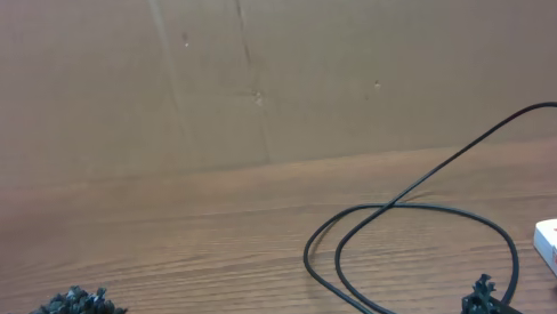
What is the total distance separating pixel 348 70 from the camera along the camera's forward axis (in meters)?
0.577

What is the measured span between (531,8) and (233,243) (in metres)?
0.502

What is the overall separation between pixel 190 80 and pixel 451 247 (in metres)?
0.474

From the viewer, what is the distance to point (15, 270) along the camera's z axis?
0.491m

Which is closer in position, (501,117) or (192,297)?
(192,297)

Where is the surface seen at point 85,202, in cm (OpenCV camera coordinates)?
(-34.4, 8.1, 65.9)

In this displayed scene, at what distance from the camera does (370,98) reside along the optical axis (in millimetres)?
588

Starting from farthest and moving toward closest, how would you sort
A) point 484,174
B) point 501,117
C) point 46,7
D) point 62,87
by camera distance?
point 62,87
point 46,7
point 501,117
point 484,174

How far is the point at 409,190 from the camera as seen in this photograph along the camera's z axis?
47.8 cm

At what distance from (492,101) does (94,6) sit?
646 millimetres

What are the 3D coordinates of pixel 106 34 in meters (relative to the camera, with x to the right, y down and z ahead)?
(-0.287, -0.204, 0.632)

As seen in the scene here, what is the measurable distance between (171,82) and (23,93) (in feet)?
1.005

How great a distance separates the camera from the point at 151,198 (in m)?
0.620

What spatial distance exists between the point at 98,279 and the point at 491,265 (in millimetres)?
428

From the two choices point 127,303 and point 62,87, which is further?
point 62,87

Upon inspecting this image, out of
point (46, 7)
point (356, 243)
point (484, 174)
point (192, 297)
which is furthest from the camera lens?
point (46, 7)

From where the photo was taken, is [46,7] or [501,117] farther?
[46,7]

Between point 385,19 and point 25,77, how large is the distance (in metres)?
0.642

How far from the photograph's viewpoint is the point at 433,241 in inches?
15.12

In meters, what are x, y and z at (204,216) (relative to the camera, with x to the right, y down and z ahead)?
(-0.105, 0.085, 0.529)

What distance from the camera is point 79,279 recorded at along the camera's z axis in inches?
17.51

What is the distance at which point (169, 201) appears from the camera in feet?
1.957

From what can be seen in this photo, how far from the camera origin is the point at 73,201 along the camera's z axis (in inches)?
26.58
